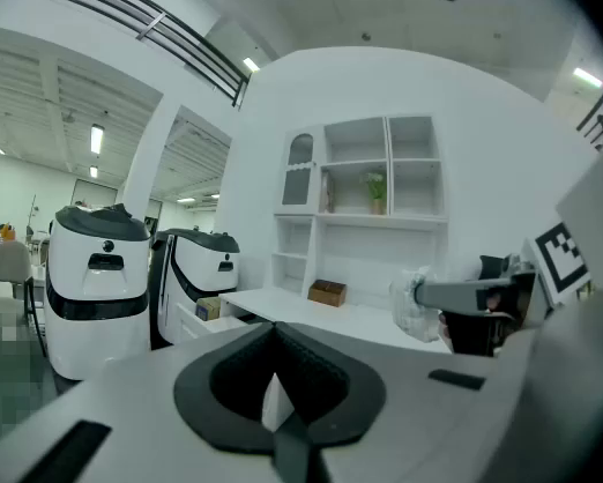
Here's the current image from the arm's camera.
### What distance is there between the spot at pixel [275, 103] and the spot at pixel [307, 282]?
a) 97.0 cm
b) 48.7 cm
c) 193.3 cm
c

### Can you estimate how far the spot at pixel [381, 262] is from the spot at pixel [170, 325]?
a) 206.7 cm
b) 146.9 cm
b

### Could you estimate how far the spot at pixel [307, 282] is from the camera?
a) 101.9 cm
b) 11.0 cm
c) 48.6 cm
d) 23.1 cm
a

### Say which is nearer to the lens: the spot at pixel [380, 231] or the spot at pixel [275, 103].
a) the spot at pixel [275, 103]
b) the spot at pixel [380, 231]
b

